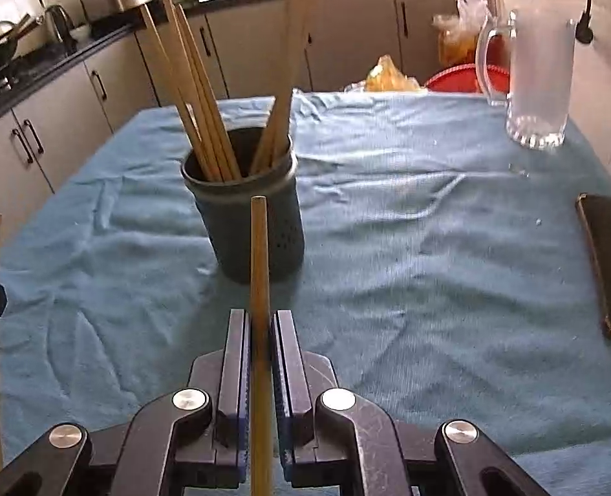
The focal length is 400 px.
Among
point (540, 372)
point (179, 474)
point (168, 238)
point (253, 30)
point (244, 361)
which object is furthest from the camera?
point (253, 30)

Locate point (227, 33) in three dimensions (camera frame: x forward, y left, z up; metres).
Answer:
(1.381, 0.291, 0.842)

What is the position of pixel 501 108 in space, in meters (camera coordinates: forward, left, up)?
(0.480, -0.278, 0.184)

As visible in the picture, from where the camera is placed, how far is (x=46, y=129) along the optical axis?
1.042 meters

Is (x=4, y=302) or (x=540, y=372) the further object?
(x=540, y=372)

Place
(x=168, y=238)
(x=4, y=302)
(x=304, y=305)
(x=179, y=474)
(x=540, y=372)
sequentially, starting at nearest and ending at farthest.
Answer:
(x=179, y=474)
(x=4, y=302)
(x=540, y=372)
(x=304, y=305)
(x=168, y=238)

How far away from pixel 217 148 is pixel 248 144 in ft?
0.084

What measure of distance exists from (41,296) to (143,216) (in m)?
0.142

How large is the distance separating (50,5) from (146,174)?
1.703 meters

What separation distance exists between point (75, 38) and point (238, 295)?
1.808 m

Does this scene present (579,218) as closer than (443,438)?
No

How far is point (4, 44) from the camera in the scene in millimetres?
934

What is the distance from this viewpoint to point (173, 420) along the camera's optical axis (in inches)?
2.83

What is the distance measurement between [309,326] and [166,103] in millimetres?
1681

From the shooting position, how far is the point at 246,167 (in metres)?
0.306

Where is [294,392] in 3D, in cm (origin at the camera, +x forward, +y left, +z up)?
(8.6, 0.2, -3.3)

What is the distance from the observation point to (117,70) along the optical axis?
1351 millimetres

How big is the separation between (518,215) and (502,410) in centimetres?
19.1

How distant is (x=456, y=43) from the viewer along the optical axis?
1048 mm

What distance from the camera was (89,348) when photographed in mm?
281

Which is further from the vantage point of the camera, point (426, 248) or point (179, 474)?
point (426, 248)

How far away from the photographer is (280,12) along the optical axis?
1.290 m

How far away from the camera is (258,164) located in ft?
0.964
